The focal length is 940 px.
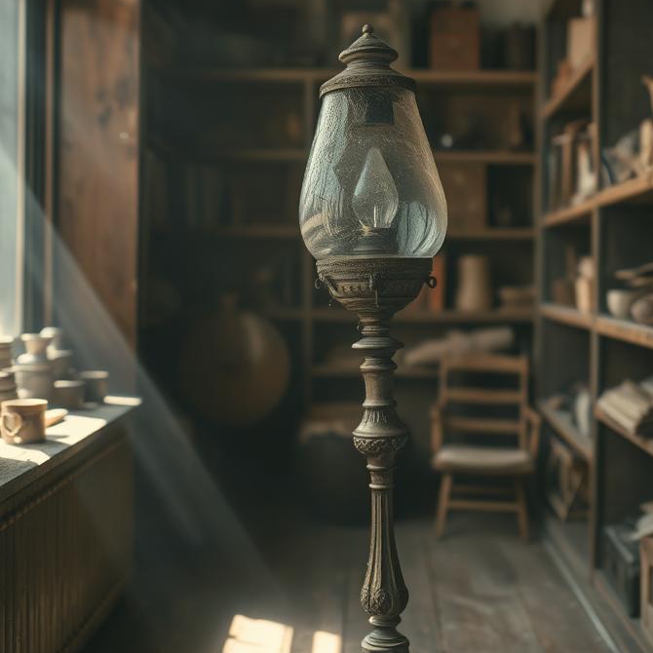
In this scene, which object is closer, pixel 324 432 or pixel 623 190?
pixel 623 190

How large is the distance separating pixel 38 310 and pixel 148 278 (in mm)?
824

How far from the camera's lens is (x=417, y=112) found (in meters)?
2.37

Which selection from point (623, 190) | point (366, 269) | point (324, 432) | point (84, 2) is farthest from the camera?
point (324, 432)

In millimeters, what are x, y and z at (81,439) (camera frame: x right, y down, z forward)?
(-688, 316, 2680)

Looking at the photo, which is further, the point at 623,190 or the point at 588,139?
the point at 588,139

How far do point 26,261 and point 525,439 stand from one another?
2597 millimetres

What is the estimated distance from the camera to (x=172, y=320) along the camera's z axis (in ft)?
16.4

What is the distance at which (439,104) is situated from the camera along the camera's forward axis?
5540 millimetres

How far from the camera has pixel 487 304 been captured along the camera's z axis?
527 cm

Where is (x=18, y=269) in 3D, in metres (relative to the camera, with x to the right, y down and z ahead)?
(-1.17, -0.22, 3.61)

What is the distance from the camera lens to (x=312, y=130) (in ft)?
16.8

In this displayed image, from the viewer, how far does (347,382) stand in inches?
220

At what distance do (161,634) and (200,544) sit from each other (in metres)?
1.09

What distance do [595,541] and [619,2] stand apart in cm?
205

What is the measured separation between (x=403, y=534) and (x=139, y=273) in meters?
1.75

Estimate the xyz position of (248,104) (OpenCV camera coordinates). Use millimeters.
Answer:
(-459, -1302, 5551)

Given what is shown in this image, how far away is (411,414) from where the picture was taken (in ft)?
18.1

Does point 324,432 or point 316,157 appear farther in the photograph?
point 324,432

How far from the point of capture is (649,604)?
2958 millimetres

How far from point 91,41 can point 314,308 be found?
2055mm

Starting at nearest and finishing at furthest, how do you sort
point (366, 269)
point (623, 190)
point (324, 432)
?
point (366, 269) < point (623, 190) < point (324, 432)

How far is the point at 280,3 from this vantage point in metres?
5.55
